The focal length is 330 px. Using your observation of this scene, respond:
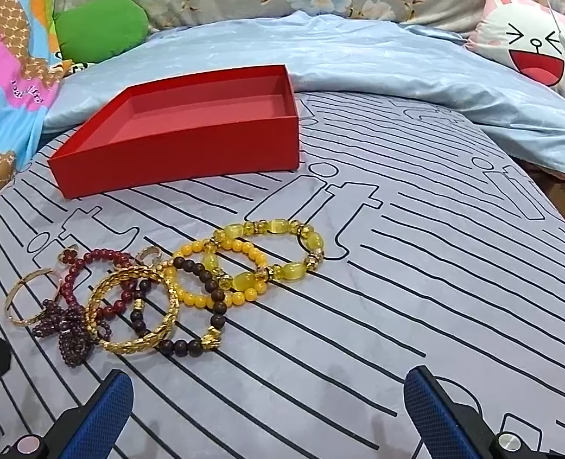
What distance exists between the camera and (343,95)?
1.509ft

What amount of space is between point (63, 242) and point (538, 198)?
43.8 cm

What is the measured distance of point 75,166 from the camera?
0.880 ft

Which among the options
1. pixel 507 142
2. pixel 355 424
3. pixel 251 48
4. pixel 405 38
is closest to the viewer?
pixel 355 424

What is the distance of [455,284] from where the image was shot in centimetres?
18.6

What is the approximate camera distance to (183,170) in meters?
0.284

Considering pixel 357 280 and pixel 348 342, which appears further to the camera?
pixel 357 280

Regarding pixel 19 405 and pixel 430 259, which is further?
pixel 430 259

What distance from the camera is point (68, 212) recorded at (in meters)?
0.274

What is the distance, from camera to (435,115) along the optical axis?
0.417m

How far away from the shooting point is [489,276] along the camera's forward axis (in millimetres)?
189

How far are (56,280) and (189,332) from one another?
12.4 cm

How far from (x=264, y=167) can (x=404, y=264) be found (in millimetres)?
146

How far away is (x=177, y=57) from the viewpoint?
2.087 feet

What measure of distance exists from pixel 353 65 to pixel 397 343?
1.578 ft

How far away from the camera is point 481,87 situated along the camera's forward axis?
0.453m

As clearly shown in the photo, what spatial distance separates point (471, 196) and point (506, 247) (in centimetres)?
6.3

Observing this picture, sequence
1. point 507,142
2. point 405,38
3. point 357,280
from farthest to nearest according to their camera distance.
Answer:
point 405,38
point 507,142
point 357,280

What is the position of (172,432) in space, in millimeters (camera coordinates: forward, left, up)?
(128, 50, -91)

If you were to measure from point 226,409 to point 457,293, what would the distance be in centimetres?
14.7

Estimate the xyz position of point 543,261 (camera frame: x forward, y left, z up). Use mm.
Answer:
(196, -196, -15)

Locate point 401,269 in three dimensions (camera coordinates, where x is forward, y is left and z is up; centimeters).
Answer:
(19.8, -7.4, -2.3)

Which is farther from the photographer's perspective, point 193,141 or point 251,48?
point 251,48
